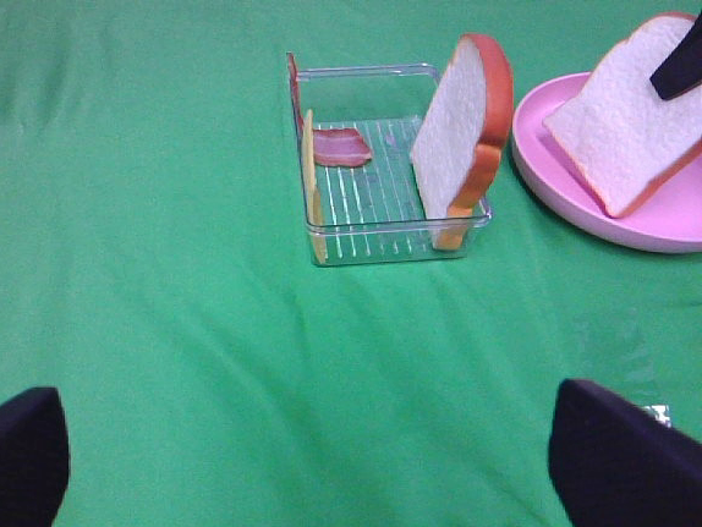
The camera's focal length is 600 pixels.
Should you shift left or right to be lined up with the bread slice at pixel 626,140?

Right.

